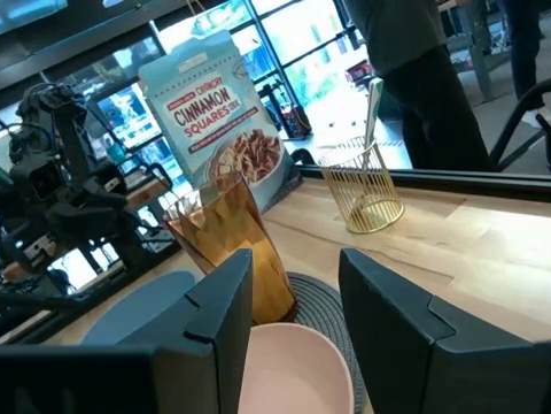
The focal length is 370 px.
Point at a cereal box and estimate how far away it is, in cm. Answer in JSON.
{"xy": [210, 114], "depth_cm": 64.4}
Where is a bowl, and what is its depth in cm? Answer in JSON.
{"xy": [297, 381], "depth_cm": 30.8}
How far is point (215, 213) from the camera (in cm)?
34.2
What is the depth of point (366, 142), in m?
0.431
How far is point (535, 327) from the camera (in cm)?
25.9
